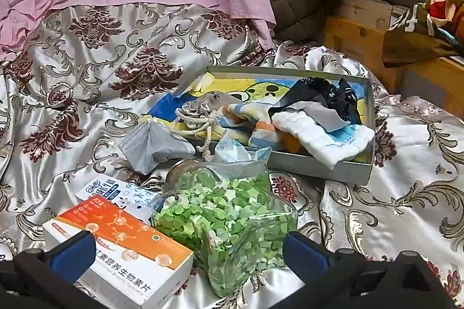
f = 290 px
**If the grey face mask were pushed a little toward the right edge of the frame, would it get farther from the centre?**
no

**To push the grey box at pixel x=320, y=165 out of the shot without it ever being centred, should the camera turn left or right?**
left

